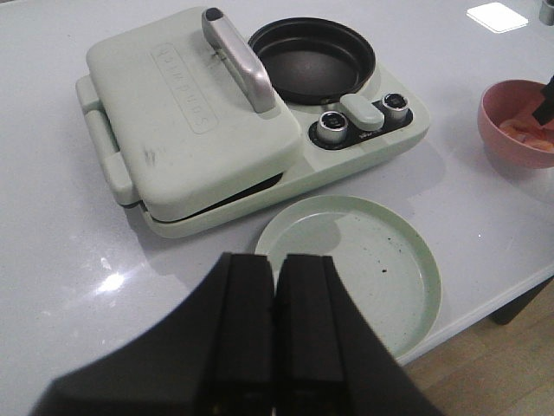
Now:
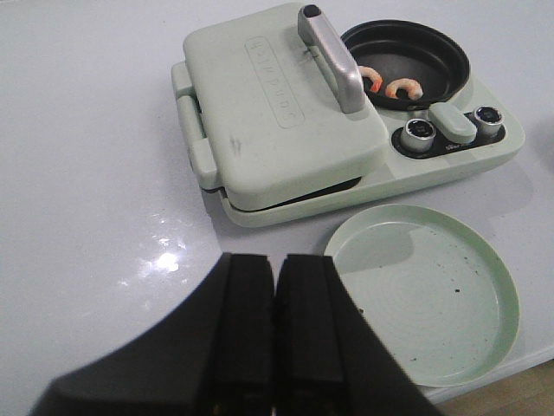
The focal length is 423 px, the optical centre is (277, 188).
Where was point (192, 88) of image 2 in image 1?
[99, 102]
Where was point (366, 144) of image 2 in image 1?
[281, 141]
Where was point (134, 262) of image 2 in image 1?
[57, 289]
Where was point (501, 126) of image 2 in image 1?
[408, 111]
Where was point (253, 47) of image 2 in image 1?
[159, 54]
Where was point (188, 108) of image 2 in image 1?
[97, 123]
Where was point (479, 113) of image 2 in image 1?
[386, 100]
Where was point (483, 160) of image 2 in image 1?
[394, 144]
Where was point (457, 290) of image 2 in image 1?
[384, 270]
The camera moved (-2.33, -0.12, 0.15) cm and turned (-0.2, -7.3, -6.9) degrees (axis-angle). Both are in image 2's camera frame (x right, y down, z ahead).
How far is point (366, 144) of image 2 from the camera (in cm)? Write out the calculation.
In image 1: (281, 141)
Lens distortion: small
Without the rotation = (281, 141) rotated by (0.2, 7.3, 6.9) degrees = (341, 143)
Disparity in x = 341 − 366 = -25 px
Pixels from centre = 341 − 277 = 64 px
Depth = (focal length × move right − pixels from centre × move ahead) ÷ disparity = (423 × (-2.33) − 64 × 0.15) ÷ (-25) = (-985.59 − 9.6) ÷ (-25) = -995.19 ÷ (-25) = 39.8 cm
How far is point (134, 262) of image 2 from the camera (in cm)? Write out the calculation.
In image 1: (57, 289)
Lens distortion: small
Without the rotation = (57, 289) rotated by (0.2, 7.3, 6.9) degrees = (112, 259)
Disparity in x = 112 − 134 = -22 px
Pixels from centre = 112 − 277 = -165 px
Depth = (focal length × move right − pixels from centre × move ahead) ÷ disparity = (423 × (-2.33) − (-165) × 0.15) ÷ (-22) = (-985.59 − (-24.75)) ÷ (-22) = -960.84 ÷ (-22) = 43.7 cm
